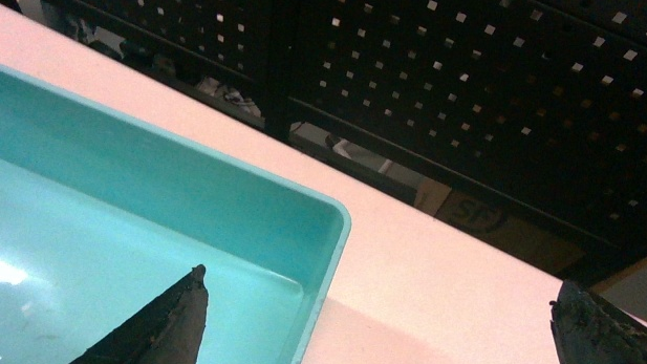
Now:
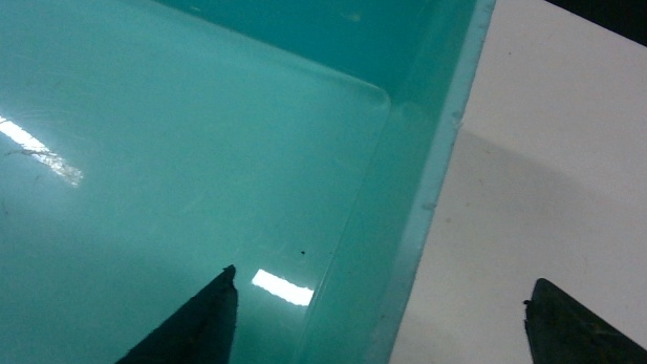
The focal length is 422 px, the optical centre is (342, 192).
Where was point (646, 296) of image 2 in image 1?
out of view
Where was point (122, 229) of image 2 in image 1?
out of view
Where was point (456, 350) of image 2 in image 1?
out of view
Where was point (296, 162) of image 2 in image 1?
[237, 338]
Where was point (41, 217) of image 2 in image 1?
out of view
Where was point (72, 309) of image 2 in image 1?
out of view
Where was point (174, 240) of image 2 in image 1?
out of view
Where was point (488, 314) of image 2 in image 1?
out of view
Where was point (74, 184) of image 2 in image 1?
out of view
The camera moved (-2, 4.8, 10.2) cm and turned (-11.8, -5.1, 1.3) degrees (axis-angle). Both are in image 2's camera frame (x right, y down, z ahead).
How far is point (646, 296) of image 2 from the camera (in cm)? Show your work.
Same point in image 1: out of view, so can't triangulate
Depth by eye ≈ 17.2 cm
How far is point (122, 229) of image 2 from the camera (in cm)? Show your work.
Same point in image 1: out of view, so can't triangulate
Depth by eye ≈ 15.7 cm
